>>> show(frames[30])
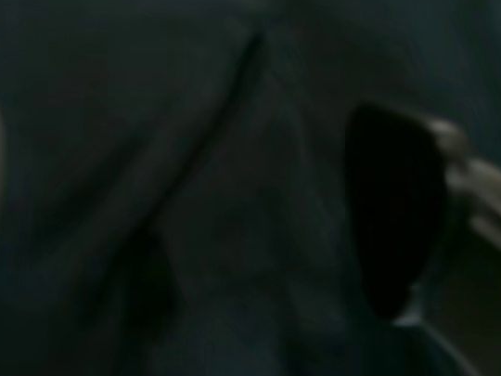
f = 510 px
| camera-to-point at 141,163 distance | 0.24 metres |
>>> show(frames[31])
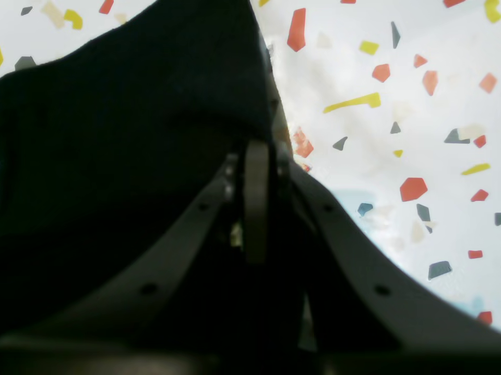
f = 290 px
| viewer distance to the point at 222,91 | 0.14 metres |
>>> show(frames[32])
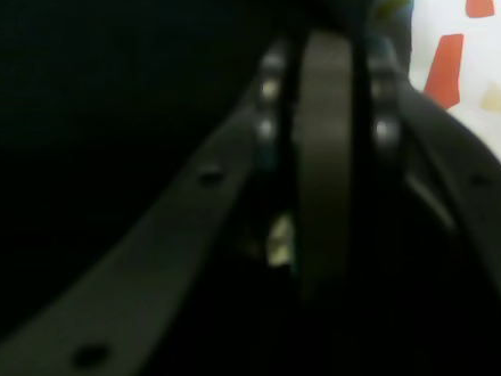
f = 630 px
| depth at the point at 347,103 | 0.10 metres |
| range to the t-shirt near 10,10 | 0.17 metres |
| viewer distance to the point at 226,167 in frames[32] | 0.09 metres |
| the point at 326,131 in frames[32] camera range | 0.09 metres |
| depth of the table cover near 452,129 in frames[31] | 0.14 metres |
